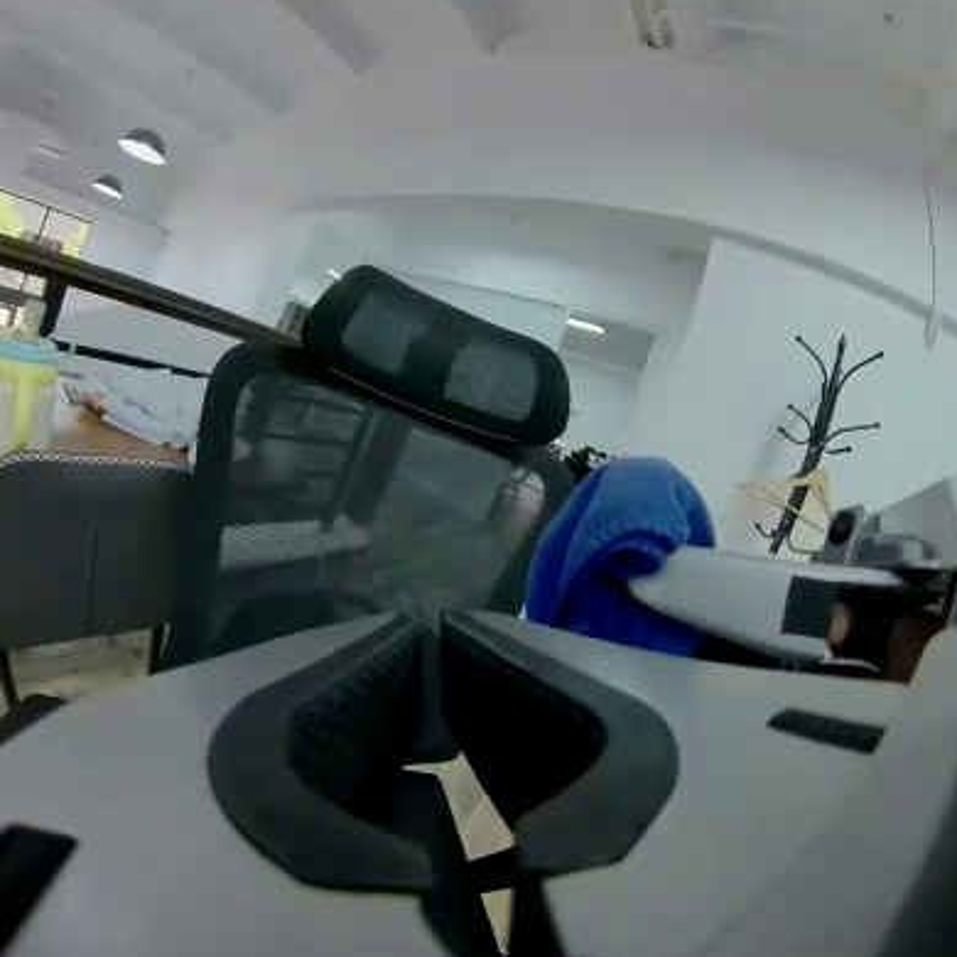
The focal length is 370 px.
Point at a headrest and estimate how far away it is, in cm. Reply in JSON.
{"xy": [374, 330], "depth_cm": 45.3}
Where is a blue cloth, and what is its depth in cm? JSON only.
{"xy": [587, 565], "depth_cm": 12.3}
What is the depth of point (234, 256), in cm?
341.8
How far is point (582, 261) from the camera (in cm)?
323.9
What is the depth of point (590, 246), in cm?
317.4
